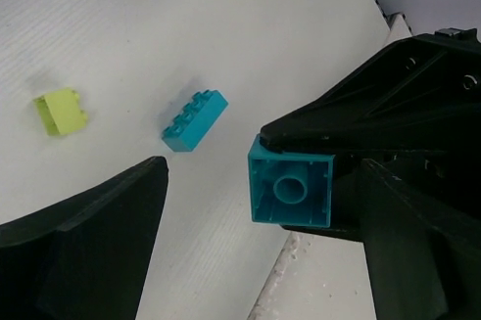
> Viewed upside down, would the small yellow-green plastic lego brick seen at (59, 111) look lower in the photo than the long teal plastic lego brick seen at (290, 182)? Return JSON.
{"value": "yes"}
> To carry something from the long teal plastic lego brick seen at (290, 182) over to the small yellow-green plastic lego brick seen at (59, 111), which direction in the camera image does the arm travel, right or left? Return JSON.
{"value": "left"}
> On the horizontal interval spanning the centers of the small yellow-green plastic lego brick seen at (59, 111) and the long teal plastic lego brick seen at (290, 182), which end, right or left, is the small yellow-green plastic lego brick seen at (59, 111) at? Return JSON.
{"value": "left"}
